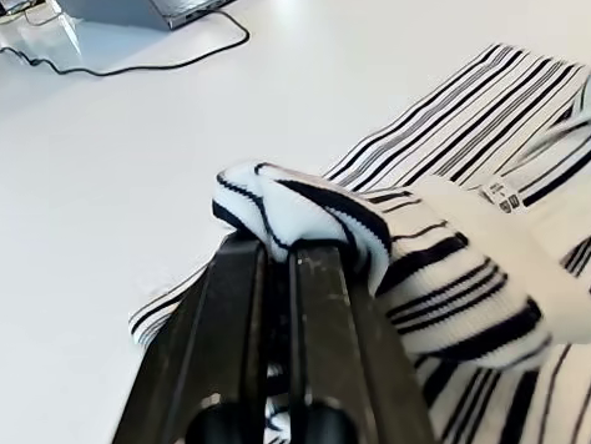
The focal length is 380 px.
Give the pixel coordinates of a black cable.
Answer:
(99, 74)

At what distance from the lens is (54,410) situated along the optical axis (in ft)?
0.570

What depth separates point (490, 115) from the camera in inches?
9.73

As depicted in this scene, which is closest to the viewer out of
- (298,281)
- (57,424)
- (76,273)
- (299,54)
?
(298,281)

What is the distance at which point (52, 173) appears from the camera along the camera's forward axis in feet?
1.070

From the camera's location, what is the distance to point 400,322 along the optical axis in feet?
0.295

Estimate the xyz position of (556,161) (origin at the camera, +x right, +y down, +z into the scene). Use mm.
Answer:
(133, -31, 194)

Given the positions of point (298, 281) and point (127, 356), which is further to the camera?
point (127, 356)

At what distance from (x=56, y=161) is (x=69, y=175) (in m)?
0.035

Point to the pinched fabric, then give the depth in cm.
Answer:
[301,217], 7.5 cm

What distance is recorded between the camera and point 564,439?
127mm

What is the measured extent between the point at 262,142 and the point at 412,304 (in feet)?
0.725

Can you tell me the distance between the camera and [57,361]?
0.192 meters

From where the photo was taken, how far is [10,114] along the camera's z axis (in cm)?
44.2

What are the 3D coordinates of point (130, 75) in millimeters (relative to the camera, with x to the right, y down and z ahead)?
(-199, -177, 449)

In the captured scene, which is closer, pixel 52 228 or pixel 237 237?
pixel 237 237

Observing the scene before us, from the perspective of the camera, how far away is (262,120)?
1.026 ft

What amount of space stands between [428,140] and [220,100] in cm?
20.4

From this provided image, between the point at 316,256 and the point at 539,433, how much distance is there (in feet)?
0.376
